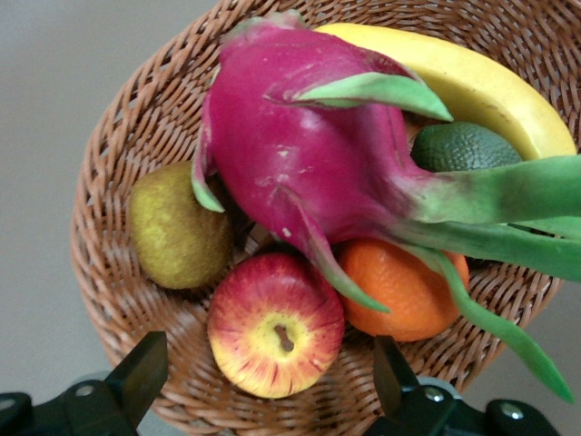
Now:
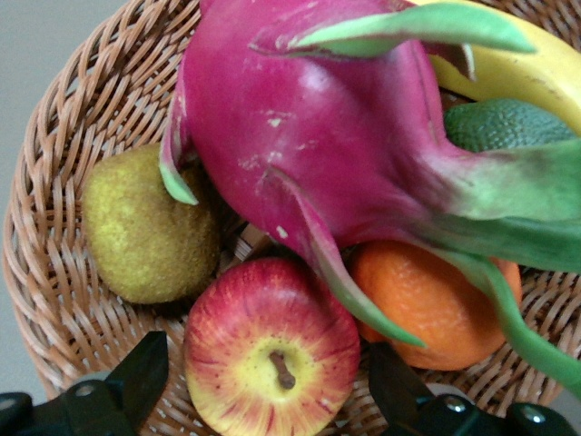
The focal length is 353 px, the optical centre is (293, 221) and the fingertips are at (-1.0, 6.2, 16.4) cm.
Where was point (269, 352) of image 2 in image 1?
[274, 324]
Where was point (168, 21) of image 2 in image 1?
[191, 61]
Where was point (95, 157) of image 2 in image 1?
[135, 173]
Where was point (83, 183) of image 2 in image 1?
[125, 194]
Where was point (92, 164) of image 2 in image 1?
[132, 179]
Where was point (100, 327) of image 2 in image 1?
[143, 307]
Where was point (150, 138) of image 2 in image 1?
[175, 155]
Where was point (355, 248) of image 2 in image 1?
[342, 244]
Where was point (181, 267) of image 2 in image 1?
[205, 260]
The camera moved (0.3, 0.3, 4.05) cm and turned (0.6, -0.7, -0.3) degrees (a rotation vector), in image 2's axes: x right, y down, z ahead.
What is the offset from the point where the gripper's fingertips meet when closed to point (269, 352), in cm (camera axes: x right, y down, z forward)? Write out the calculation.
Match in image 1: (274, 324)
Lens distortion: small
Corrected for the turn = (274, 324) rotated by (-0.6, 0.7, 0.3) degrees = (278, 328)
Parallax in y = 328 - 352 = -24 px
Pixels from centre = 328 - 221 = 107 px
Depth = (focal length * move down - pixels from centre * move ahead) / parallax = (353 * 0.3 - 107 * 4.05) / (-24) = (105.9 - 433.35) / (-24) = -327.45 / (-24) = 13.6 cm
Right of the camera = (x - centre x) * depth / focal length = (269 - 293) * 13.6 / 353 = -0.9 cm
Down from the camera = (y - centre y) * depth / focal length = (352 - 221) * 13.6 / 353 = 5.0 cm
Offset = (right, down, depth) - fingertips = (-0.9, 5.0, 13.6) - (-1.0, 6.2, 16.4) = (0.1, -1.2, -2.8) cm
If I closed now, would that point be between the fingertips? maybe
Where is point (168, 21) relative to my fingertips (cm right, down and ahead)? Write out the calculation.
Match in image 1: (191, 61)
Lens distortion: small
Corrected for the turn = (191, 61) rotated by (-0.6, 0.7, 0.3) degrees = (197, 65)
Parallax in y = 65 - 21 = 44 px
Pixels from centre = 65 - 221 = -156 px
Depth = (focal length * move down - pixels from centre * move ahead) / parallax = (353 * 0.3 - (-156) * 4.05) / 44 = (105.9 - (-631.8)) / 44 = 737.7 / 44 = 16.8 cm
Right of the camera: about -6.0 cm
Down from the camera: about -9.7 cm
Offset = (right, down, depth) - fingertips = (-6.0, -9.7, 16.8) - (-1.0, 6.2, 16.4) = (-5.0, -15.9, 0.4) cm
If I closed now, would that point be between the fingertips? no
